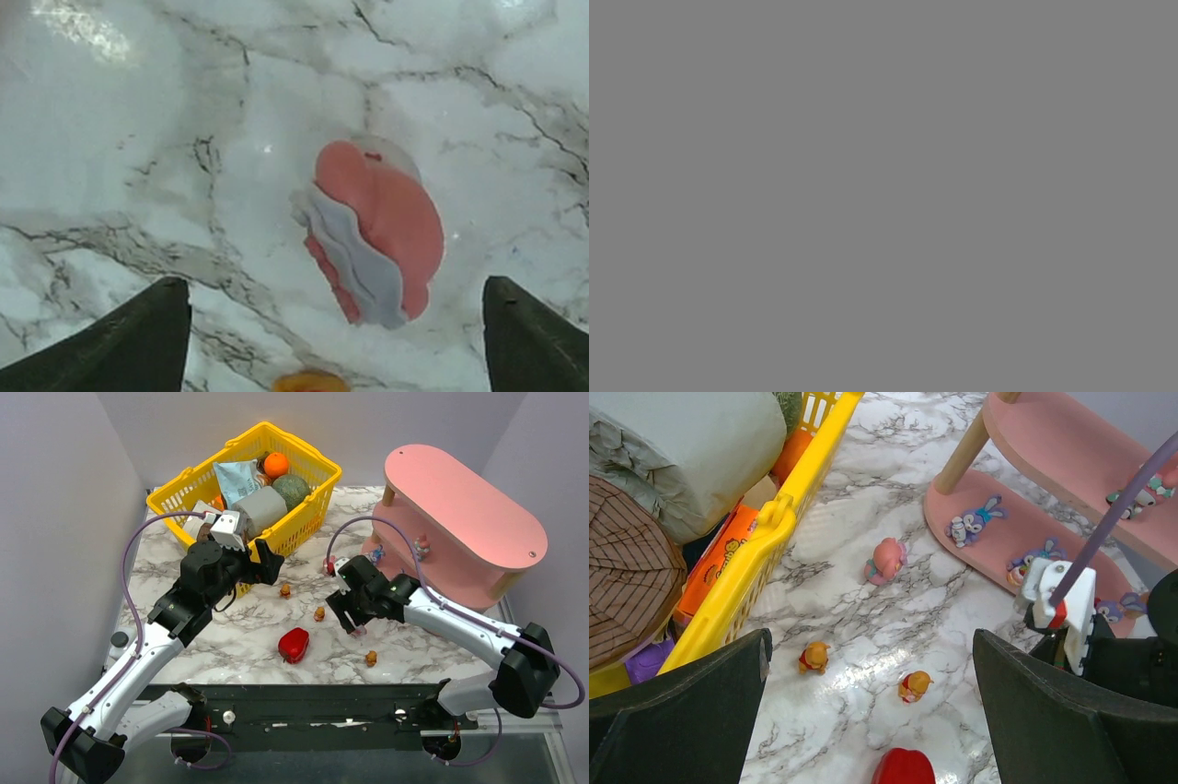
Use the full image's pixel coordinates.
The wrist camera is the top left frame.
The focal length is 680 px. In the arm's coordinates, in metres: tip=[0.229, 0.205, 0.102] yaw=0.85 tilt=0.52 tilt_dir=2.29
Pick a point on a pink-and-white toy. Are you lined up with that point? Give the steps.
Pink-and-white toy: pixel (374, 228)
Spot straight below the gripper: (329, 233)
Error right in the image ≈ 0.013 m
Error up in the image ≈ 0.001 m
Image right, in the arm's axes = (cos(yaw), sin(yaw)) = (cos(0.85), sin(0.85)) = (0.660, 0.751)
Image up, in the arm's axes = (-sin(yaw), cos(yaw)) = (-0.751, 0.660)
Move = error right × image right + error up × image up = 0.013 × (0.660, 0.751) + 0.001 × (-0.751, 0.660) = (0.008, 0.010) m
Goal = tip + move = (0.229, 0.205) + (0.008, 0.010) = (0.237, 0.215) m
Length of the move = √(0.008² + 0.010²) = 0.013 m
Lined up (within 0.02 m)? 0.013 < 0.02, so yes
